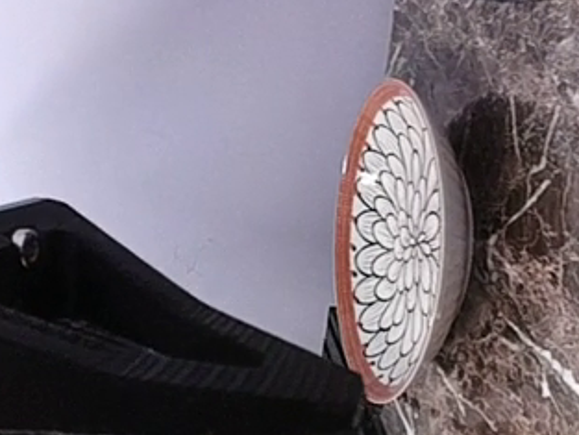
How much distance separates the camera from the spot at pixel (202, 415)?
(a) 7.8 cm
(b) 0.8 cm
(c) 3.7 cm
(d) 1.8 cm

a

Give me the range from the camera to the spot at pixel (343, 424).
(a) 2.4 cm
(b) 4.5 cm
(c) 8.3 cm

c

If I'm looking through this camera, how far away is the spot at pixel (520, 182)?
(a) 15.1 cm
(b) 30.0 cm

b

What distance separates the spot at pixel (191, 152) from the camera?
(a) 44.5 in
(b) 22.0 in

b

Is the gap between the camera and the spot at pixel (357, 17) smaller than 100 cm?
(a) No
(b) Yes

b

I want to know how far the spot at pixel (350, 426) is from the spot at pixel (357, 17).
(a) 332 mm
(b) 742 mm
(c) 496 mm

c

